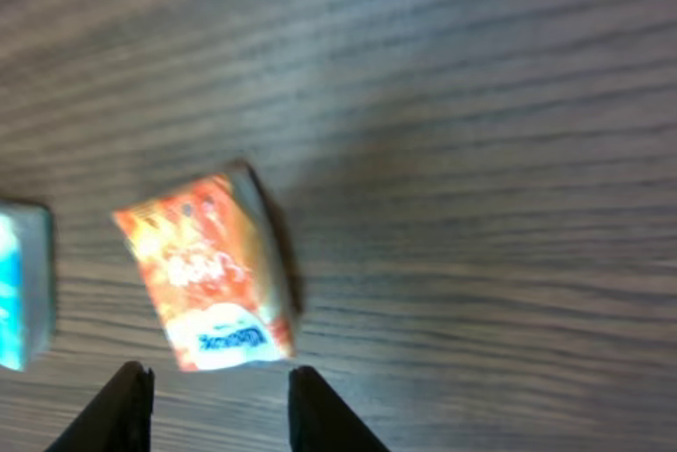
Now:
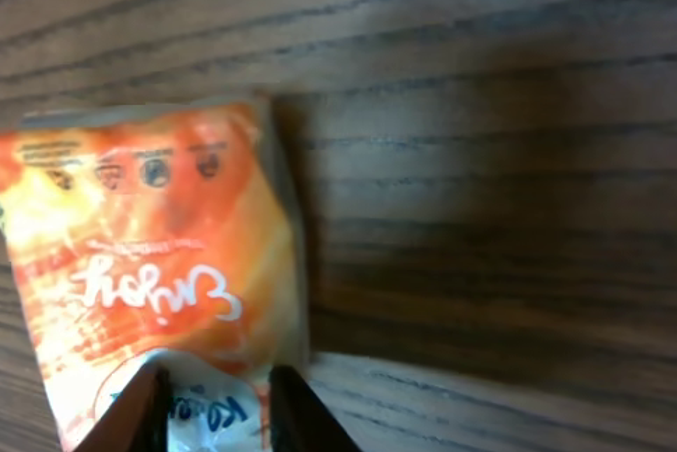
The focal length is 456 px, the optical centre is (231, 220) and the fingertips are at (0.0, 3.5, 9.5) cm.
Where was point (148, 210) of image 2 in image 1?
[189, 229]
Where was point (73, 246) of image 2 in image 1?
[162, 254]
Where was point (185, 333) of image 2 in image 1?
[221, 291]
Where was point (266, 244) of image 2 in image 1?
[244, 236]
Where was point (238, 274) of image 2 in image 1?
[236, 254]
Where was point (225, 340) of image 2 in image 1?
[241, 292]
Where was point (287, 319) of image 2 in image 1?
[267, 276]
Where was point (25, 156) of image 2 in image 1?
[135, 214]
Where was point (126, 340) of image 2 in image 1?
[196, 300]
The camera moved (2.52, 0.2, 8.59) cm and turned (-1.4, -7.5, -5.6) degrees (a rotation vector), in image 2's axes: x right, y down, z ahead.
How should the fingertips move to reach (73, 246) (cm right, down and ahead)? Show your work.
Match in image 1: (162, 254)
Lens distortion: small
With the camera's turn undone = (162, 254) rotated by (1.4, 7.5, 5.6) degrees = (220, 239)
Parallax in x = 220 - 73 = 147 px
Pixels from centre = 220 - 231 = -11 px
Depth = (focal length * move right - pixels from centre * move ahead) / parallax = (456 * 2.52 - (-11) * 8.59) / 147 = (1149.12 - (-94.49)) / 147 = 1243.61 / 147 = 8.5 cm
Right of the camera = (x - centre x) * depth / focal length = (73 - 231) * 8.5 / 456 = -2.9 cm
Down from the camera = (y - centre y) * depth / focal length = (246 - 220) * 8.5 / 456 = 0.5 cm
Offset = (right, down, depth) - fingertips = (-2.9, 0.5, 8.5) - (0.0, 3.5, 9.5) = (-2.9, -3.0, -1.0) cm
If I closed now, would that point be between the fingertips? no
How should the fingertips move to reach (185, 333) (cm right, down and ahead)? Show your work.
Match in image 1: (221, 291)
Lens distortion: small
With the camera's turn undone = (221, 291) rotated by (1.4, 7.5, 5.6) degrees = (274, 282)
Parallax in x = 274 - 185 = 89 px
Pixels from centre = 274 - 231 = 43 px
Depth = (focal length * move right - pixels from centre * move ahead) / parallax = (456 * 2.52 - 43 * 8.59) / 89 = (1149.12 - 369.37) / 89 = 779.75 / 89 = 8.8 cm
Right of the camera = (x - centre x) * depth / focal length = (185 - 231) * 8.8 / 456 = -0.9 cm
Down from the camera = (y - centre y) * depth / focal length = (333 - 220) * 8.8 / 456 = 2.2 cm
Offset = (right, down, depth) - fingertips = (-0.9, 2.2, 8.8) - (0.0, 3.5, 9.5) = (-0.9, -1.3, -0.7) cm
If I closed now, would that point be between the fingertips? maybe
